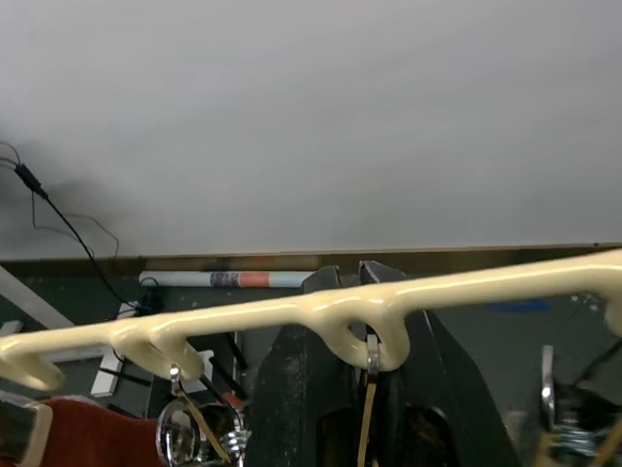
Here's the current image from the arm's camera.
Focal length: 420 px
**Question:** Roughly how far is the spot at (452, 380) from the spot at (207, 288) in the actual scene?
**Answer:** About 119.7 cm

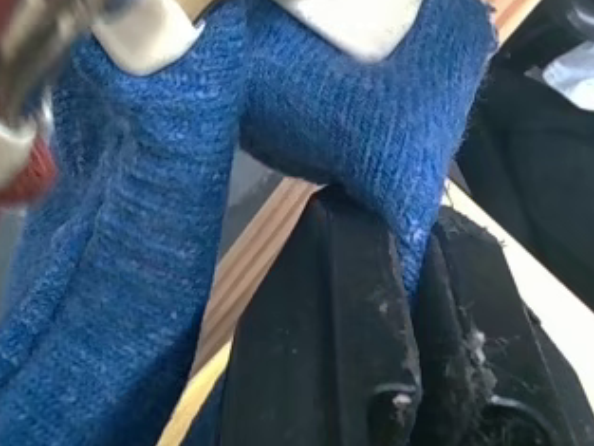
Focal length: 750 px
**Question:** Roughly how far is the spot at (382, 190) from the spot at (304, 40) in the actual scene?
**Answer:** About 2.0 cm

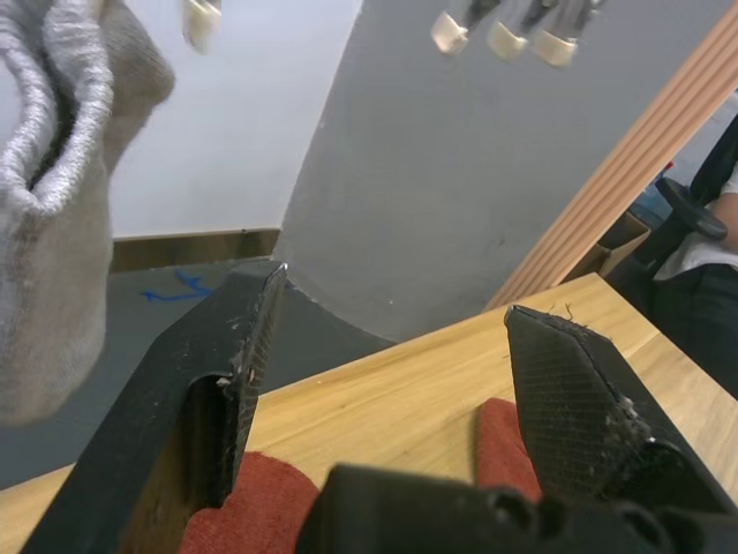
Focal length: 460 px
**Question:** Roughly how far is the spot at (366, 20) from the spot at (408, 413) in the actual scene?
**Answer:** About 89.2 cm

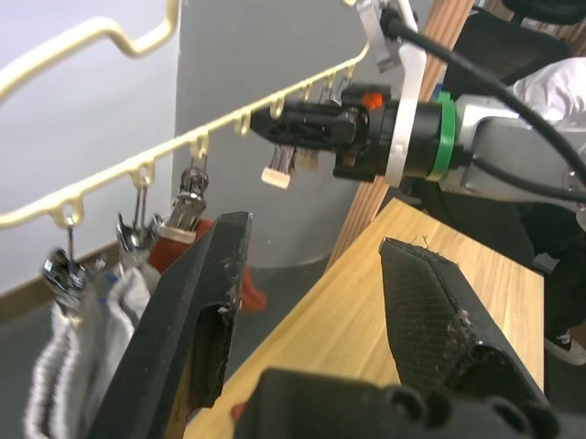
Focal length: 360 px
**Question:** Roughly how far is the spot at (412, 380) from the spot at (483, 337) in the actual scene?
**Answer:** About 1.9 cm

